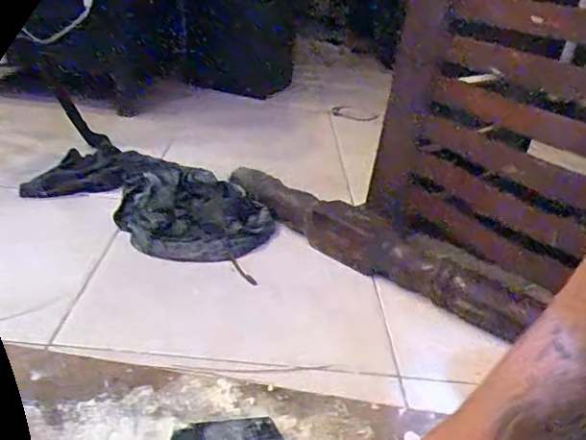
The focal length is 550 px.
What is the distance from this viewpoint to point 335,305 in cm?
81.6

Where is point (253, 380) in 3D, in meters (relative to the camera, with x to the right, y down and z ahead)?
(-0.044, 0.177, 0.602)

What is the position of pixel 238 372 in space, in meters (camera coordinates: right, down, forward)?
(-0.061, 0.171, 0.615)

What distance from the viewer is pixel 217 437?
517 mm

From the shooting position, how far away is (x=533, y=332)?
366mm

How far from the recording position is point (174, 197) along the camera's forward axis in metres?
0.934

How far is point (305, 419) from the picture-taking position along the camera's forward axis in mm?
559

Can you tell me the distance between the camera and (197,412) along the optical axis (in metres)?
0.546

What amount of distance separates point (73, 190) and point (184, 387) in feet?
1.926

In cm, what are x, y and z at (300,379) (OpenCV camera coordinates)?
(0.8, 17.9, 61.4)

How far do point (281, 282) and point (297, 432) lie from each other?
0.323 meters

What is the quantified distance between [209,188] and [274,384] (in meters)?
0.425

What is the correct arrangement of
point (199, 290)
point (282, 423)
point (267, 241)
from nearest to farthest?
point (282, 423), point (199, 290), point (267, 241)

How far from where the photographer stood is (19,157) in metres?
1.169

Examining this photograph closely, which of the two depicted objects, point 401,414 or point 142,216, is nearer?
point 401,414

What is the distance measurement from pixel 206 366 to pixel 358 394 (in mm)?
173

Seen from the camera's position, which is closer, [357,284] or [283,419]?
[283,419]

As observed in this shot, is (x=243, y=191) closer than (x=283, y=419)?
No

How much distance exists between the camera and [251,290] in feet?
2.677

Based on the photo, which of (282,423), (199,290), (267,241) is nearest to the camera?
(282,423)

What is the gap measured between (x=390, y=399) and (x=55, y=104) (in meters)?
0.944

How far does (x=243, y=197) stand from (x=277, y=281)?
0.177 metres

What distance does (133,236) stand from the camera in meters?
0.866
